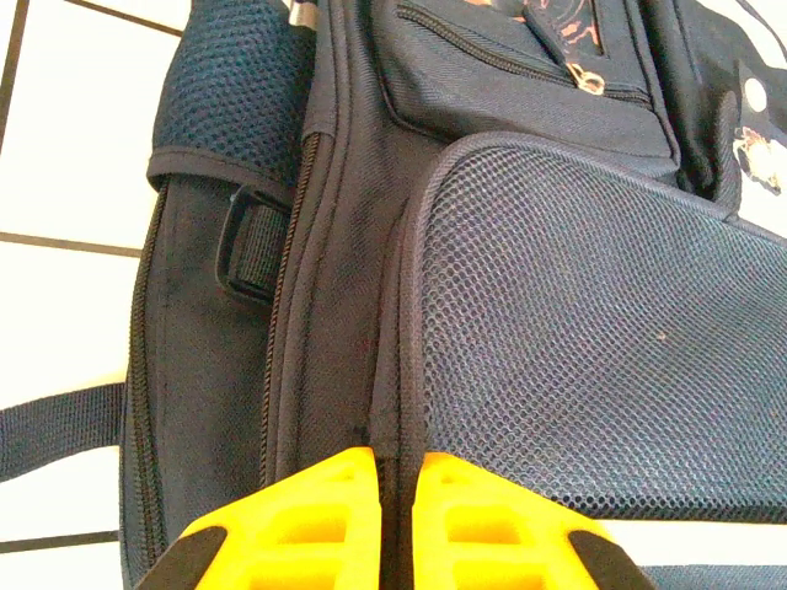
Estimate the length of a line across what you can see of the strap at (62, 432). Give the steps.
True span ≈ 2.0 cm
Endpoints: (50, 397), (70, 455)
Apparent span = √((70 - 50)² + (455 - 397)²) = 61 px
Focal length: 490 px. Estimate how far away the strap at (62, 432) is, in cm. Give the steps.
Depth = focal length × true span / apparent span = 490 × 2.0 / 61 = 16.1 cm
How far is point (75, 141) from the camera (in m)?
0.181
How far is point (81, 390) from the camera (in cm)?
16.4
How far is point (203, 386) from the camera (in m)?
0.148
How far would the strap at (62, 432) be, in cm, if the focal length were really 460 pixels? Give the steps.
Depth = focal length × true span / apparent span = 460 × 2.0 / 61 = 15.1 cm
